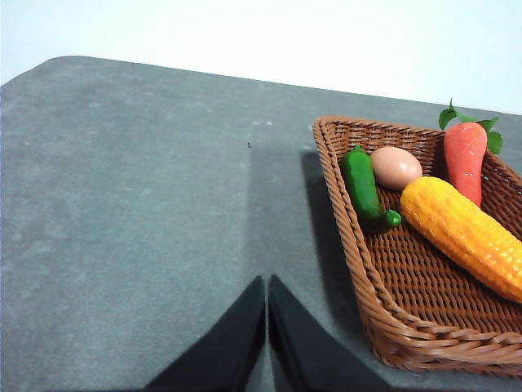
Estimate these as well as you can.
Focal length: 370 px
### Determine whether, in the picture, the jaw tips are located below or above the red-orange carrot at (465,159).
below

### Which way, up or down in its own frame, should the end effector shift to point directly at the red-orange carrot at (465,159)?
down

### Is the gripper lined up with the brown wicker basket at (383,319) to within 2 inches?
no

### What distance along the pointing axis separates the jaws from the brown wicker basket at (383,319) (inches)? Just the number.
2.0

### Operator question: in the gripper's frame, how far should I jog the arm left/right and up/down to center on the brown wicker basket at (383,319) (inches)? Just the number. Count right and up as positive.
[+2.3, -2.2]

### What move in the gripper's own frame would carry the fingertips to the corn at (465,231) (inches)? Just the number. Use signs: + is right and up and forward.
[+6.1, -2.3, +6.3]

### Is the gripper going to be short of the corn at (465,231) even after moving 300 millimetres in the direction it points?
no

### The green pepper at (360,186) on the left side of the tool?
no

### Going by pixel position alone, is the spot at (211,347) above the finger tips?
no

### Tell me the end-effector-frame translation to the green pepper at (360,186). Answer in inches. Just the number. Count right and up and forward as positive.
[+3.5, -1.8, +9.2]

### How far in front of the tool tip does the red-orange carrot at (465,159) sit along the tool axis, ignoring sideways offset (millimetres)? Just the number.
263

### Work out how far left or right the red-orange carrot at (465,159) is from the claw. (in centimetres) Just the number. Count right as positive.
+20.0

